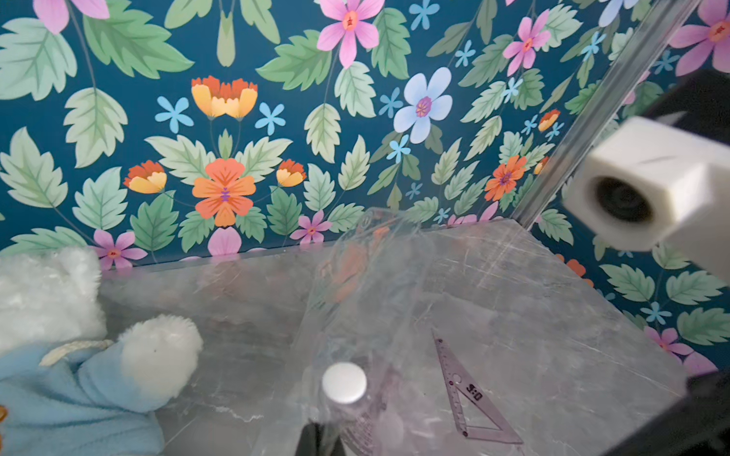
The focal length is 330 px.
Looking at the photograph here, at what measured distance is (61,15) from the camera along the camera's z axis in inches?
8.82

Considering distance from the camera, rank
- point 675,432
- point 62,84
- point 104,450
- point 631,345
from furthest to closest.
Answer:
1. point 631,345
2. point 62,84
3. point 104,450
4. point 675,432

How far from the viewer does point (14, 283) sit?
0.184 metres

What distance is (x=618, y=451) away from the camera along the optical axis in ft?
0.294

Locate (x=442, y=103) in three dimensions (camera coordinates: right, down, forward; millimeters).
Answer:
(98, -152, 459)

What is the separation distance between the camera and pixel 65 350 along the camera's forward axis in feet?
0.564

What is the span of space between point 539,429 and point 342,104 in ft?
1.281

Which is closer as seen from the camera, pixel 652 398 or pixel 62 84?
pixel 62 84

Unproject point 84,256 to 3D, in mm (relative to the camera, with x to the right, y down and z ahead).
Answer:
(-215, 20, 225)

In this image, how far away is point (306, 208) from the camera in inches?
17.39

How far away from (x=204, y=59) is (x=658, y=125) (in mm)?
311

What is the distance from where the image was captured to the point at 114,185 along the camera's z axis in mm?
300

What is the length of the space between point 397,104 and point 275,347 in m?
0.305

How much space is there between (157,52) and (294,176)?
7.06 inches

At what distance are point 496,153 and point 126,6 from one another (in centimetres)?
52.1

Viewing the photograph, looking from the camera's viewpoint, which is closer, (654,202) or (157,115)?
(654,202)

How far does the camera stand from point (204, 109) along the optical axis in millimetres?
309

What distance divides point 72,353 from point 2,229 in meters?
0.202

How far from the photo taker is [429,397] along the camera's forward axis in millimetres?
337

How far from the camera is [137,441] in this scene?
16.5 centimetres

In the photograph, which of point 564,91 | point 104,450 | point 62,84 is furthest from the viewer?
point 564,91

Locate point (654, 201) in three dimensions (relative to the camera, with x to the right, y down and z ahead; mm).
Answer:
(87, -7, 112)

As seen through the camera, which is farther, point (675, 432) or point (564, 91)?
point (564, 91)
